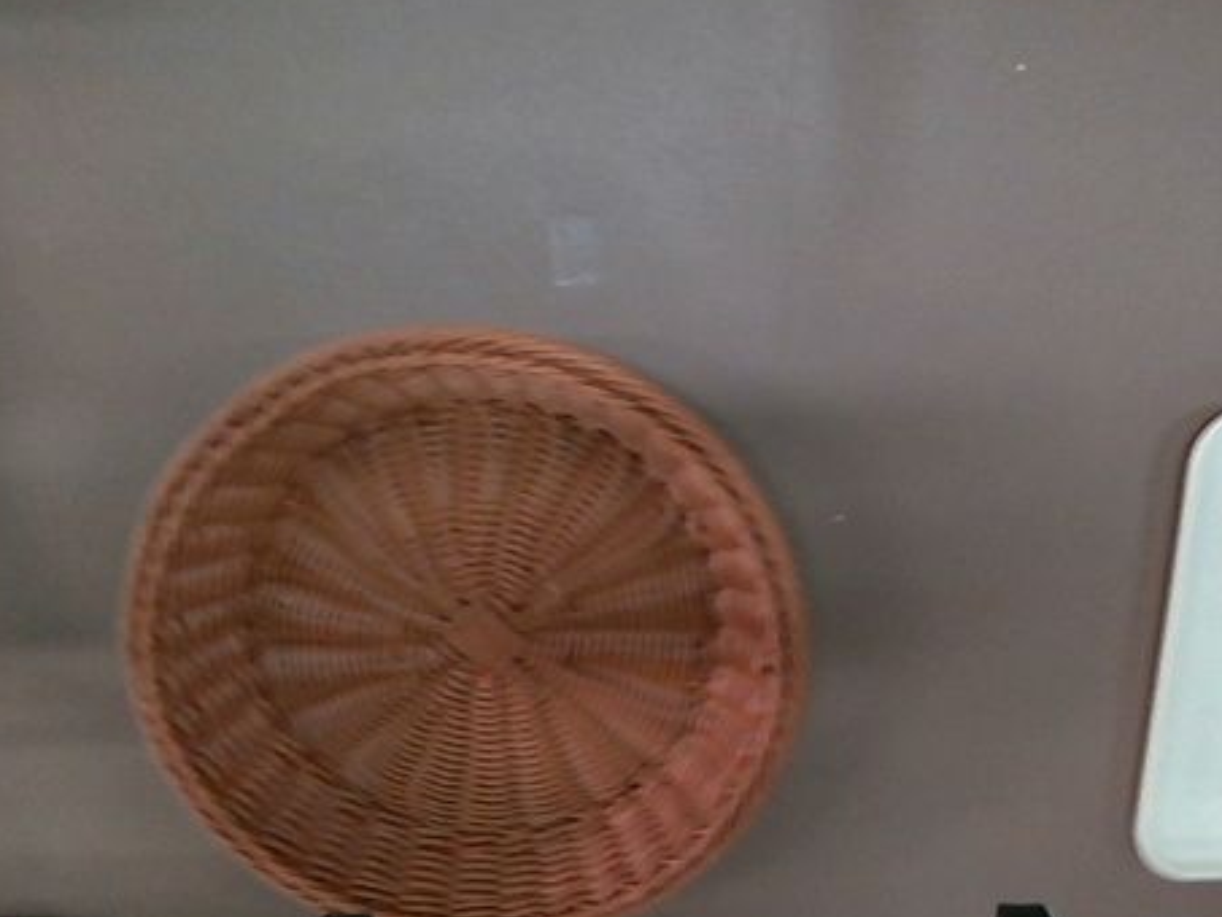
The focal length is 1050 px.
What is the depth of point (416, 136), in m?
0.46
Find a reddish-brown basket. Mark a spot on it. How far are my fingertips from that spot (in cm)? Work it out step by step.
Where the fingertips would meet: pixel (680, 876), depth ~ 16.3 cm
Reddish-brown basket: pixel (470, 659), depth ~ 51.2 cm
Forward = object depth - fingertip depth = 51.2 - 16.3 = 34.9 cm
Right of the fingertips ~ -12.9 cm
Down from the fingertips ~ 0.5 cm
Straight-line distance = sqrt(forward**2 + right**2 + down**2) = sqrt(34.9**2 + (-12.9)**2 + 0.5**2) = 37.2 cm
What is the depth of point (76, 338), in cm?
46.9
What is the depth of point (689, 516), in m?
0.49
